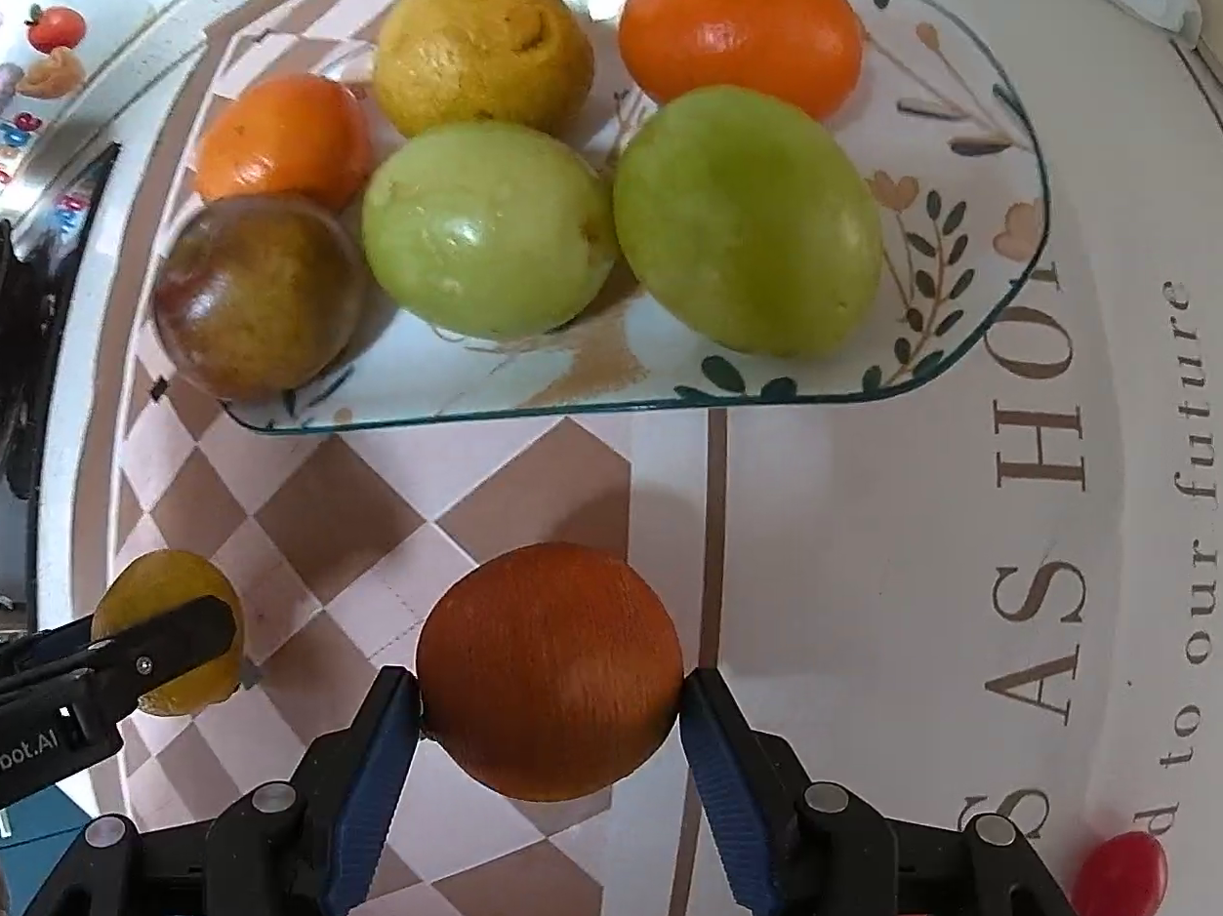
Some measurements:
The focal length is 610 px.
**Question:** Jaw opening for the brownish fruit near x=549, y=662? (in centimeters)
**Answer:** 4.7

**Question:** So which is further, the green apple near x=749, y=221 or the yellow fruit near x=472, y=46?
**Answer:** yellow fruit

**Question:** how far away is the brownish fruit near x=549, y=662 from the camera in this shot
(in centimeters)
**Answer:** 9.3

